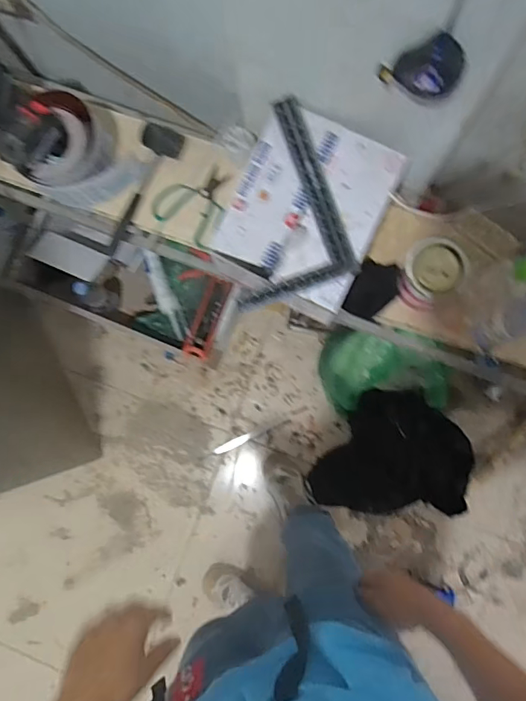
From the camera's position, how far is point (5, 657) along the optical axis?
1.404 meters

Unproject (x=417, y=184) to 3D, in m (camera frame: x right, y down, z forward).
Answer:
(0.292, -0.313, 0.902)

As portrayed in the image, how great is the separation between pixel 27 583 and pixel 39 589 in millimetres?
40

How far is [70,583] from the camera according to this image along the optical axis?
55.49 inches

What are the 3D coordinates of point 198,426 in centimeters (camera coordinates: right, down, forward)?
(-18.9, 22.3, 140.6)

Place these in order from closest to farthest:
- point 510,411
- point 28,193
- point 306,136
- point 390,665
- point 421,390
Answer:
point 390,665 < point 306,136 < point 28,193 < point 421,390 < point 510,411

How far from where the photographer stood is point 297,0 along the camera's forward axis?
1.957ft

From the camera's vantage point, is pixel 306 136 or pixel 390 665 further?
pixel 306 136

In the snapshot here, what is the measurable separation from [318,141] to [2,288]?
0.994m

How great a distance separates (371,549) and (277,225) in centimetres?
100.6

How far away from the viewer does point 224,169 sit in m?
0.929

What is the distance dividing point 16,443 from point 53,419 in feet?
0.383

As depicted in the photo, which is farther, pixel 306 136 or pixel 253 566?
pixel 253 566

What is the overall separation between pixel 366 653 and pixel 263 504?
90.2cm

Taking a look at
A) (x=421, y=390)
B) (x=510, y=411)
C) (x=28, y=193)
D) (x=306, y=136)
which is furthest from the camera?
(x=510, y=411)

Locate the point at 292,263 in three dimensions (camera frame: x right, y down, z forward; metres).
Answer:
(0.045, -0.133, 0.735)

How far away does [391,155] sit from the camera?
2.440ft

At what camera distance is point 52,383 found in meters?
1.397

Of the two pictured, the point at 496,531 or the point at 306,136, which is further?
the point at 496,531

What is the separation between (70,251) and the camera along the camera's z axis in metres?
1.273

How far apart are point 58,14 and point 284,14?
59.3 centimetres

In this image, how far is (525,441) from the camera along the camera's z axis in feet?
4.423

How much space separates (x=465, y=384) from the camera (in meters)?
1.326
